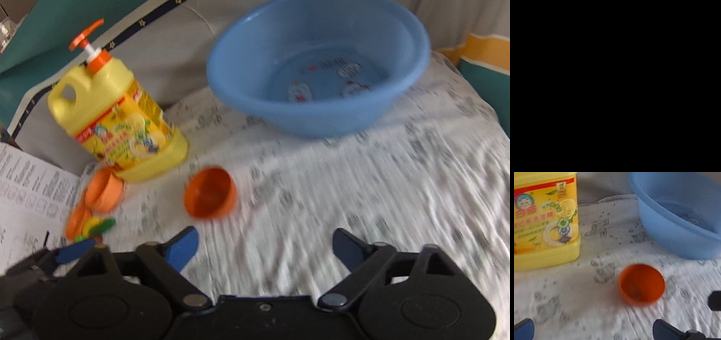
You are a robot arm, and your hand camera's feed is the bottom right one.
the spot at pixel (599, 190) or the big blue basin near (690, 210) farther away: The big blue basin near (690, 210)
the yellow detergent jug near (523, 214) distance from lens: 21.9 cm
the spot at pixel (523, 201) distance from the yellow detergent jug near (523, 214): 1.9 cm
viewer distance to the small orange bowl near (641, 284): 27.3 cm
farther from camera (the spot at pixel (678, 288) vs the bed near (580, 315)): The spot at pixel (678, 288)
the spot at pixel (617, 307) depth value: 25.2 cm
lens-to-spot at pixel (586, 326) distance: 22.7 cm
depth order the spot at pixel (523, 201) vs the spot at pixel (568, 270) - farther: The spot at pixel (568, 270)
